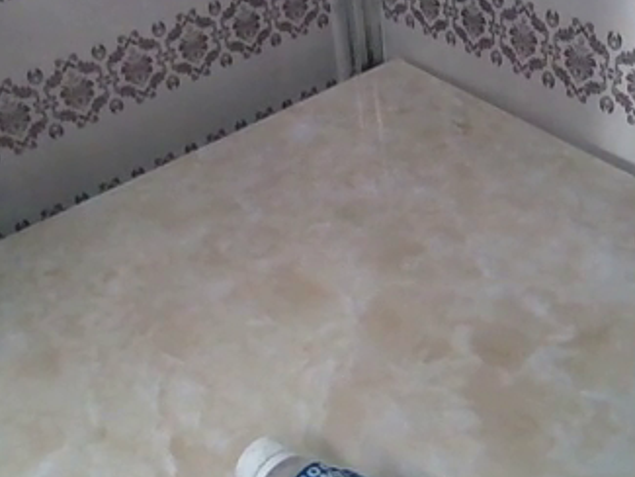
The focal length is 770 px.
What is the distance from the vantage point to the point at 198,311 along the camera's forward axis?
54.7 centimetres

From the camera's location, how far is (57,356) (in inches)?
20.92

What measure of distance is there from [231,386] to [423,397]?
120 mm

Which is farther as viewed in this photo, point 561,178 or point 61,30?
point 61,30

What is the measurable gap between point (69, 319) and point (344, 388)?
214mm

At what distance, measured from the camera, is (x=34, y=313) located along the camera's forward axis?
56.8cm

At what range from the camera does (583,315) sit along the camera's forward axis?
1.629 feet

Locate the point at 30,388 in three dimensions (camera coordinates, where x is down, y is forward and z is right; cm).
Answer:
(9.8, 51.3, -18.9)

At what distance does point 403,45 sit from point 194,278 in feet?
1.191

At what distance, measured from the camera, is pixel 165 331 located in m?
0.536

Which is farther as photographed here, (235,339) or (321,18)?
(321,18)

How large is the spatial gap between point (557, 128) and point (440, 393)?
0.984 ft

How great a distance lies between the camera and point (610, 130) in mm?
612

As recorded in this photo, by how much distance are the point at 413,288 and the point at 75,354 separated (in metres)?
0.236

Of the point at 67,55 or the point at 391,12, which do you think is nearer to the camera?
the point at 67,55

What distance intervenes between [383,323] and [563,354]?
0.377 feet

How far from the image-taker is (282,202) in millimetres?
633

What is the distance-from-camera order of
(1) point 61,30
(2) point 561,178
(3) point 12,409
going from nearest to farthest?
(3) point 12,409, (2) point 561,178, (1) point 61,30

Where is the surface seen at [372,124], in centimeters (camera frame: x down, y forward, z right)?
(-10.6, 70.5, 5.0)

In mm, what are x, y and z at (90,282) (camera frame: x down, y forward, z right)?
(33, 587, -172)

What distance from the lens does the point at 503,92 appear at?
69.8cm

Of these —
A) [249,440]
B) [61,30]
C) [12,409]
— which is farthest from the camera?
[61,30]

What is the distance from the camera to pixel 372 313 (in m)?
0.523
